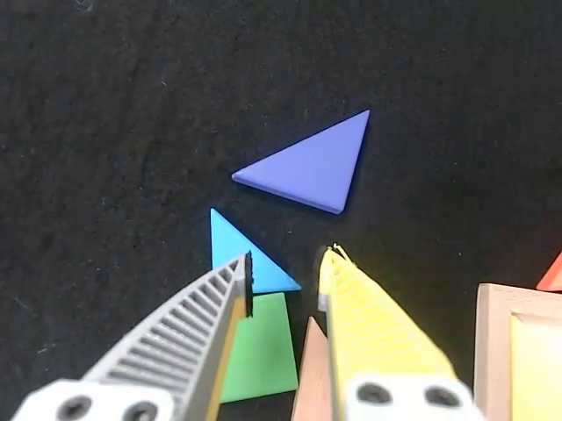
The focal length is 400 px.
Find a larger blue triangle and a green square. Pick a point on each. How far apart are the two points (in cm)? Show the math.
Larger blue triangle: pixel (309, 173), depth ≈ 16.5 cm
Green square: pixel (262, 368), depth ≈ 14.5 cm
Gap in the image plane ≈ 7.5 cm
Depth gap = 16.5 - 14.5 = 2.0 cm
Total distance = sqrt(gap in the image plane^2 + depth gap^2) = sqrt(7.5^2 + 2.0^2) = 7.8 cm
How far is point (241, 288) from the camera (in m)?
0.11
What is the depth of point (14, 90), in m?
0.17
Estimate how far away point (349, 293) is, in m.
0.11
